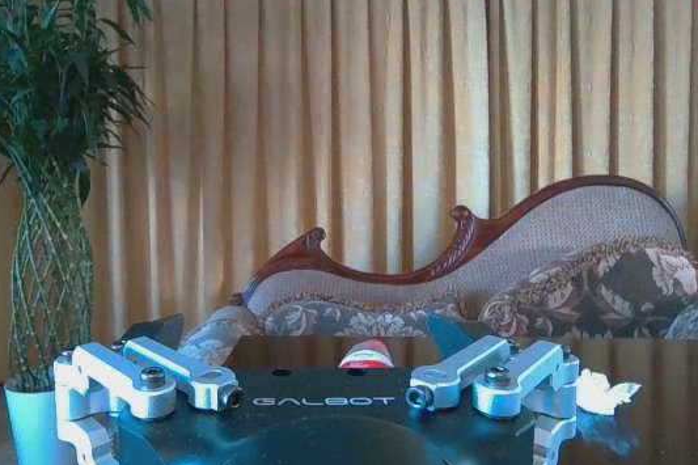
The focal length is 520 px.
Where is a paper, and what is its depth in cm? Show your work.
Location: (599, 396)
Edge pixels: (600, 416), (609, 383)
Apparent size = sqrt((609 - 600)^2 + (416 - 383)^2) = 34 px
Actual size: about 3.8 cm
Distance from the camera = focal length * actual size / apparent size = 520 * 3.8 / 34 = 58.1 cm
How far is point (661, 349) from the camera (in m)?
0.75
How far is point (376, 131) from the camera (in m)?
2.55
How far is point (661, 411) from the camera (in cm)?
55.7
